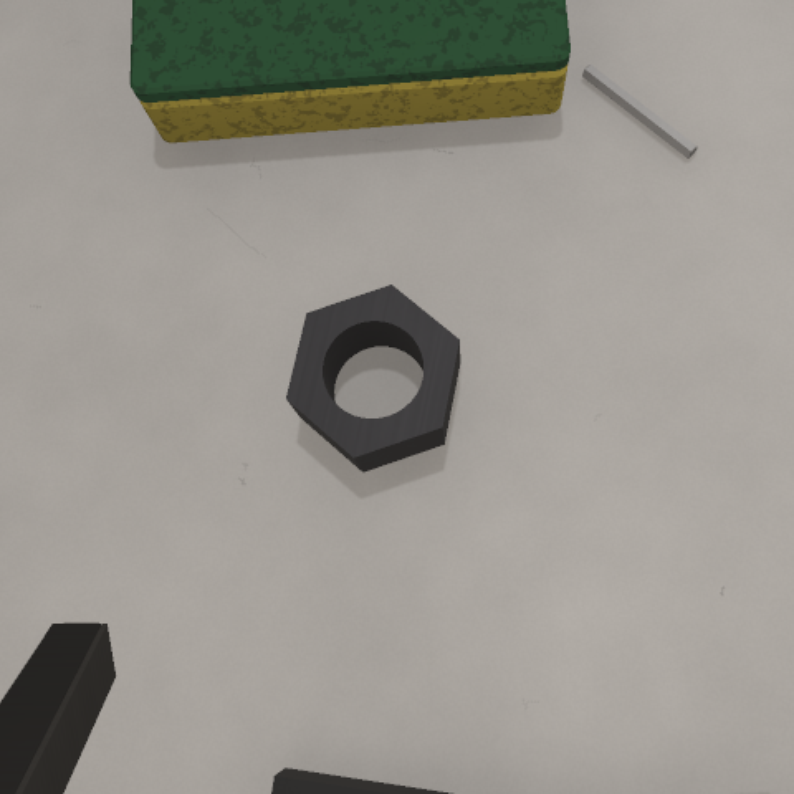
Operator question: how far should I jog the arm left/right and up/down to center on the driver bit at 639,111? Right by 5.1 cm and up by 5.7 cm
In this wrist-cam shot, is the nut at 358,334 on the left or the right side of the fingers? Left
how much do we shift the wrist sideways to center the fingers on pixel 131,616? Left by 8.2 cm
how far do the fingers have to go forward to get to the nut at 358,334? Approx. 11.5 cm
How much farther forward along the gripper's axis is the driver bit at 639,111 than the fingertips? Approx. 15.9 cm
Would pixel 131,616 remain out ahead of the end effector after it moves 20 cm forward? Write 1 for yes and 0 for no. 0
